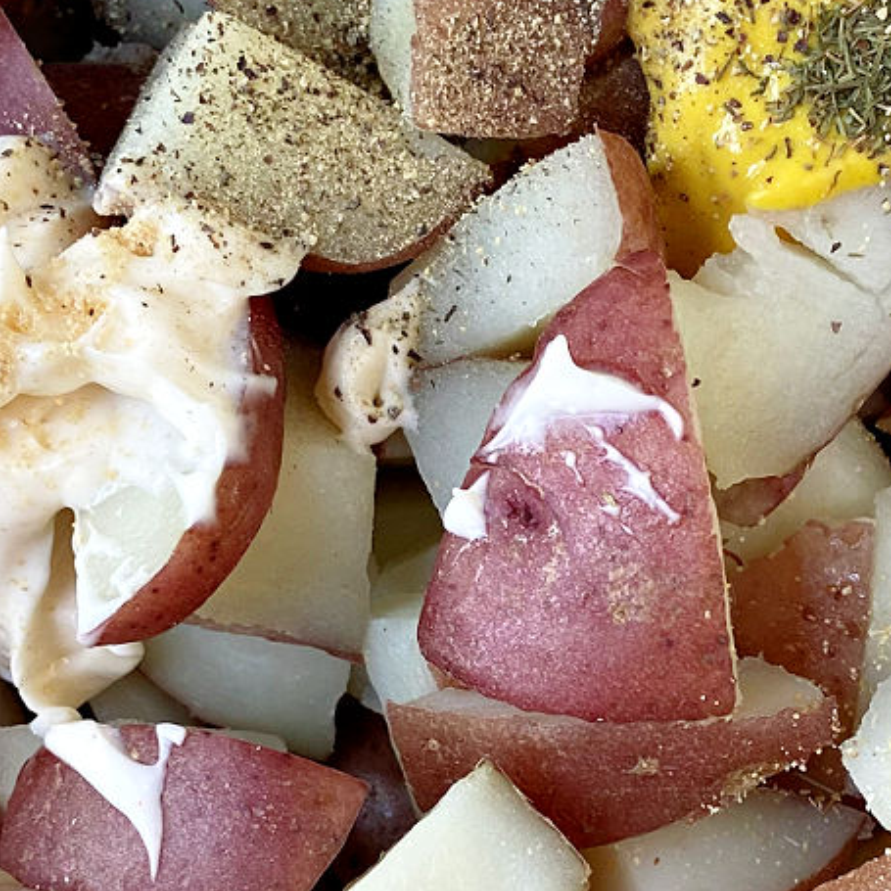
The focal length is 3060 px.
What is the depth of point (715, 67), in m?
0.307
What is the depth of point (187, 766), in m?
0.305
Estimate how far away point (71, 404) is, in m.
0.309
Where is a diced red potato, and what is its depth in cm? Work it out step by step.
Pixel: (590, 527)
Endpoints: (570, 715), (621, 261)
Span in the image = sqrt((621 - 570)^2 + (715 - 261)^2) = 457 px
True span: about 4.5 cm
Depth = focal length * true span / span in the image = 3060 * 4.5 / 457 = 30.1 cm
